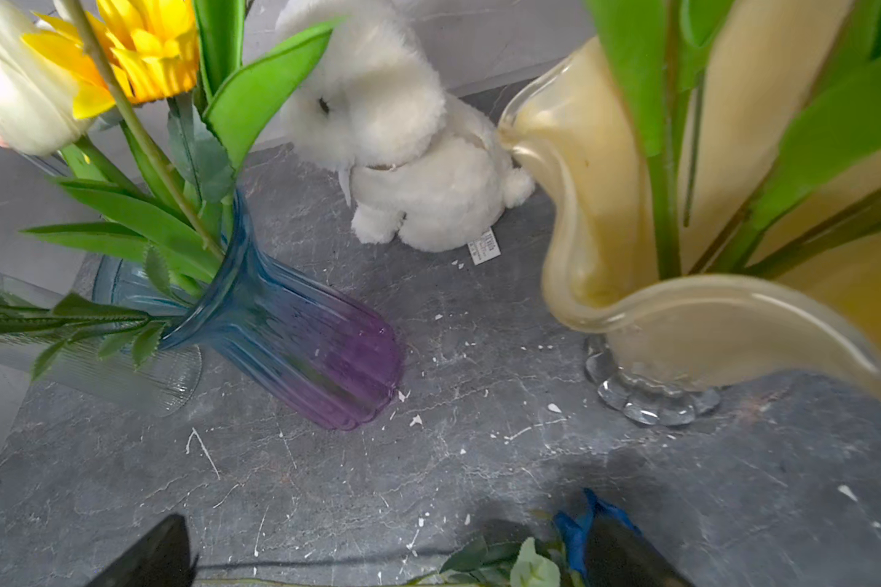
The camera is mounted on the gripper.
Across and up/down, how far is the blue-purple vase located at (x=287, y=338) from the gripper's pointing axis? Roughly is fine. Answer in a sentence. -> It's 7 cm left and 5 cm down.
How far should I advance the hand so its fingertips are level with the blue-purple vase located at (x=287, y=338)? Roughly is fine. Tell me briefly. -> About 16 cm.
